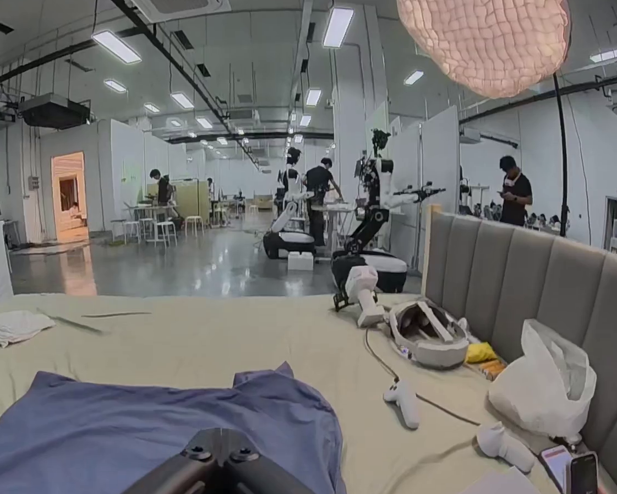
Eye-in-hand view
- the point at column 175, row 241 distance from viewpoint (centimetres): 601.3
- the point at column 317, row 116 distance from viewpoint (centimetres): 850.0
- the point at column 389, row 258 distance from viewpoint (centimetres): 297.4
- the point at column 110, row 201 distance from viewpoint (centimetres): 643.9
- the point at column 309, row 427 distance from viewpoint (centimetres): 48.7
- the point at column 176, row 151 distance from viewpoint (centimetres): 748.1
